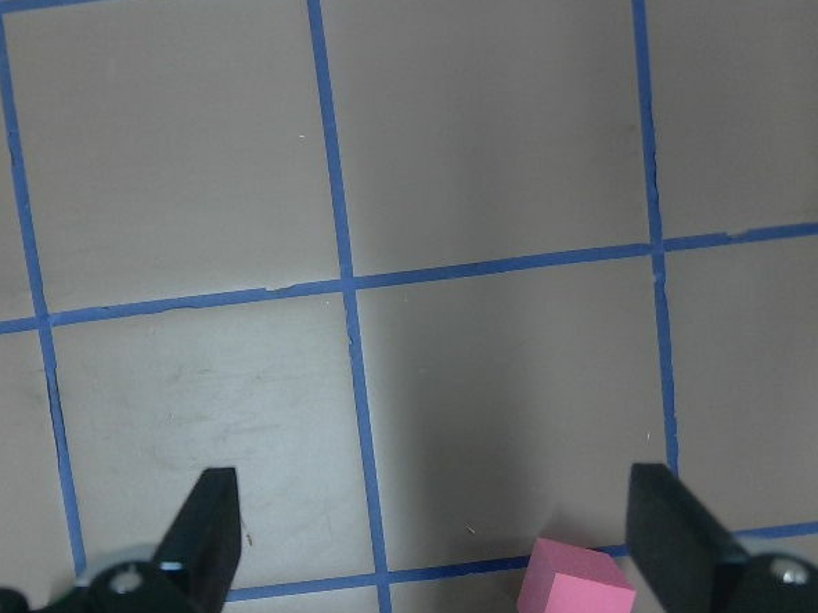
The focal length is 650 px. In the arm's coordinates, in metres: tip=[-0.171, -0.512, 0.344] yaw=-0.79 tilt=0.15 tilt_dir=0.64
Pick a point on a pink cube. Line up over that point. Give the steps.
Pink cube: pixel (576, 594)
Where the gripper would land: (403, 344)
Offset right in the image ≈ 0.117 m
Offset up in the image ≈ -0.172 m
Image right, in the arm's axes = (cos(yaw), sin(yaw)) = (cos(-0.79), sin(-0.79)) = (0.704, -0.710)
Image up, in the arm's axes = (-sin(yaw), cos(yaw)) = (0.710, 0.704)
Move = offset right × image right + offset up × image up = 0.117 × (0.704, -0.710) + (-0.172) × (0.710, 0.704) = (-0.040, -0.204) m
Target = tip + move = (-0.171, -0.512) + (-0.040, -0.204) = (-0.211, -0.716) m
Length of the move = √((-0.040)² + (-0.204)²) = 0.208 m
Lined up before moving (within 0.02 m)? 0.208 ≥ 0.02, so no
